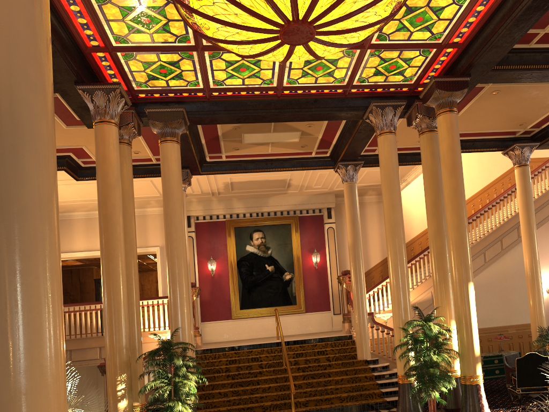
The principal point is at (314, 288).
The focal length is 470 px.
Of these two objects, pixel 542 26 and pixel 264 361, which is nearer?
pixel 542 26

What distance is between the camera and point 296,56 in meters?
6.42

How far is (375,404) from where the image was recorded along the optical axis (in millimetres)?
9925

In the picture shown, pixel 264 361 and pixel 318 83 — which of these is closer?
pixel 318 83

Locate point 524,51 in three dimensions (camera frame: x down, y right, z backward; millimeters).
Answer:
(-3920, 3464, -7686)

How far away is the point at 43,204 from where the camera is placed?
8.03ft

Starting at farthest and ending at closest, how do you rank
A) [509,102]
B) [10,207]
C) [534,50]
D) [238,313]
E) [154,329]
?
[154,329], [238,313], [509,102], [534,50], [10,207]

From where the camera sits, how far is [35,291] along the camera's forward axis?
93.5 inches

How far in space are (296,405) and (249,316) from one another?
6.50 m

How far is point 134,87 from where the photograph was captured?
25.5ft

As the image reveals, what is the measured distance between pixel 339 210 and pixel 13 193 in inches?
591

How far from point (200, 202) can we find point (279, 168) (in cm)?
474

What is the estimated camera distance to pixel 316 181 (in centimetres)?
1450

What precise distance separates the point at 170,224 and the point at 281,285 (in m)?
8.47

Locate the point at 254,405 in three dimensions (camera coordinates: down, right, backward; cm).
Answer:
(248, -117, -994)

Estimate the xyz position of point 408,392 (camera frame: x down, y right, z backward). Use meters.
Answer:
(1.84, 1.76, -8.31)

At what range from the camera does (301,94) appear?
8.52 m

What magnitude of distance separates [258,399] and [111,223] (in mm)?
5004

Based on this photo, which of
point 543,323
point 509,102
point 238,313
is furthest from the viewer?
point 238,313

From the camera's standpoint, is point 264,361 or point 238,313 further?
point 238,313

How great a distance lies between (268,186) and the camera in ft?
48.5

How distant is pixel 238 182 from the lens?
14.0 metres

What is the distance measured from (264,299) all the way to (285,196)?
362cm
